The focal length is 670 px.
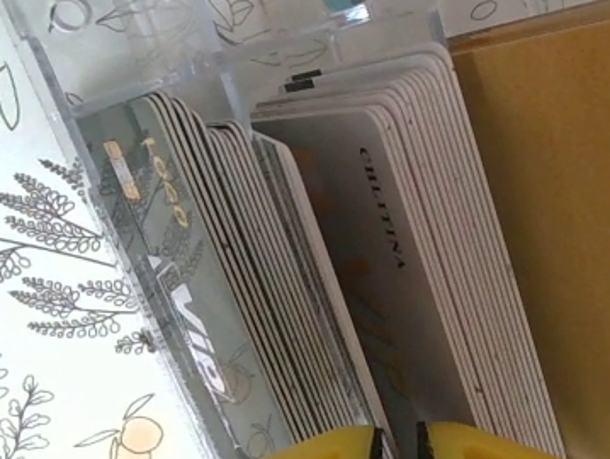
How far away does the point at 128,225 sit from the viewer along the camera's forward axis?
152 mm

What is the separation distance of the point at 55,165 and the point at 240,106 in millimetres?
41

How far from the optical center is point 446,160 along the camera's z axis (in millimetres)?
86

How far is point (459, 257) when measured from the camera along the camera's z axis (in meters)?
0.09

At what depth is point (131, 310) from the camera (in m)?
0.16

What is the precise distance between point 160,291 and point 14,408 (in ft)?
0.13

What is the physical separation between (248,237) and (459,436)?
0.134ft

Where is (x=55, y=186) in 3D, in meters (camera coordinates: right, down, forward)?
(-0.052, -0.009, 0.147)

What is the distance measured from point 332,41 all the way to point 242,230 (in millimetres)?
73

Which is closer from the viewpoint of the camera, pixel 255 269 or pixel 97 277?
pixel 255 269

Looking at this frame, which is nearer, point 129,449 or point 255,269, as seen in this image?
point 255,269

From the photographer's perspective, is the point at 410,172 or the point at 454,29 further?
the point at 454,29

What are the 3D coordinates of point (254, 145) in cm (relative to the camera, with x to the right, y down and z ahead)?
(-0.7, -1.2, 9.6)

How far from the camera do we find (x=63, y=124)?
145mm

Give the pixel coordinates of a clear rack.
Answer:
(33, 17)

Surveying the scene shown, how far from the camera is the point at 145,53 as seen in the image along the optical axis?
0.480 feet

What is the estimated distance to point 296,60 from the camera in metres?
0.15

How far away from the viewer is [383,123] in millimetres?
83
